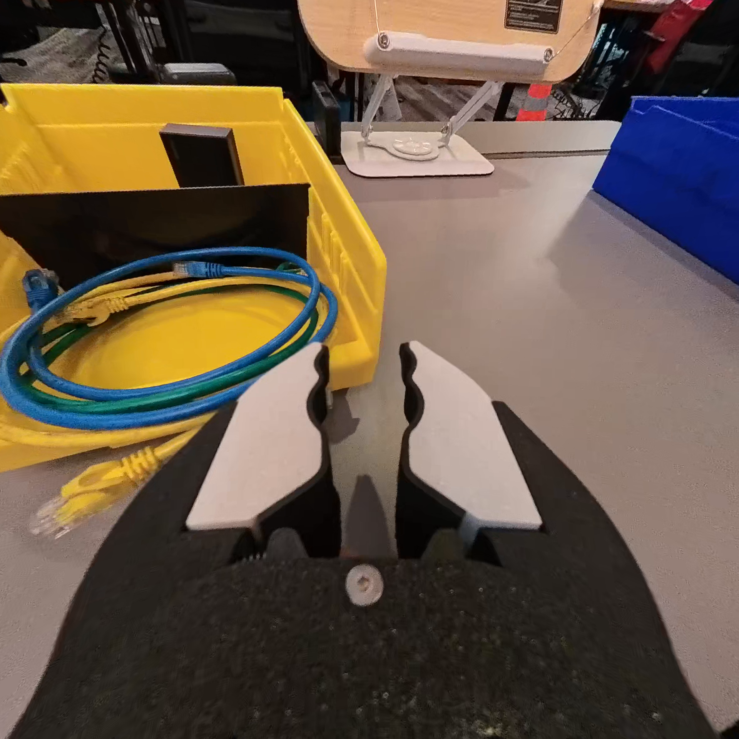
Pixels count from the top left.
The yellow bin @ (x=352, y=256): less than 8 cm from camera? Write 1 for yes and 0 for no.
0
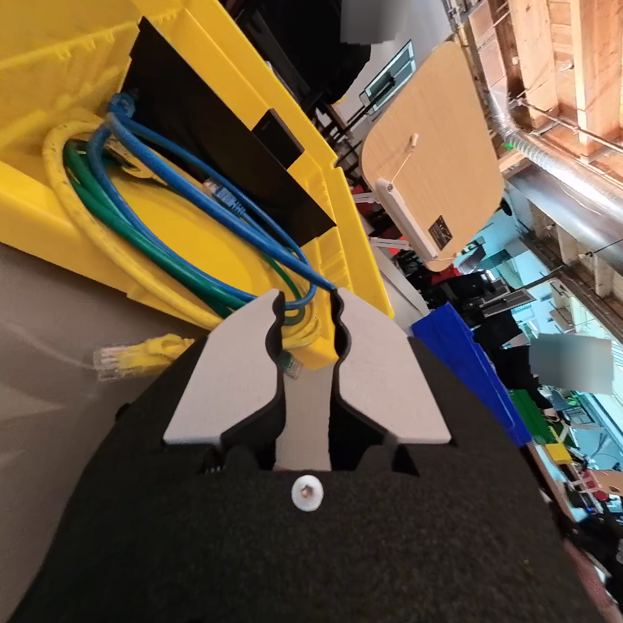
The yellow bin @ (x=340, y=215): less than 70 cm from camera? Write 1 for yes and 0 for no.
1
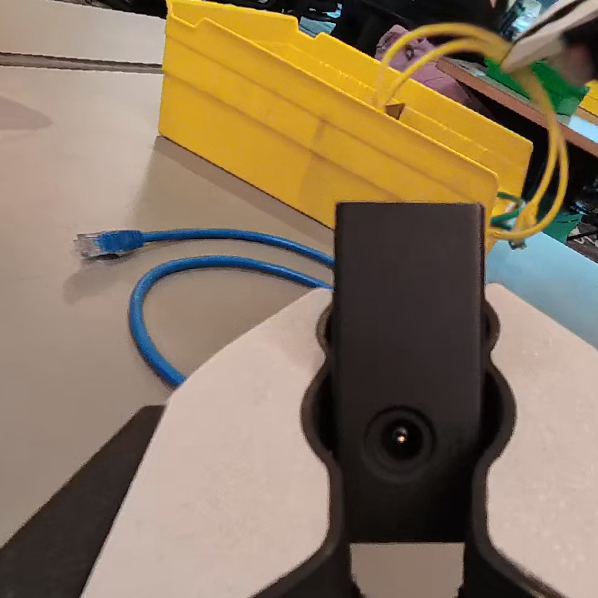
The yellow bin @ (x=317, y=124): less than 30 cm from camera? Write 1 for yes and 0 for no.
0
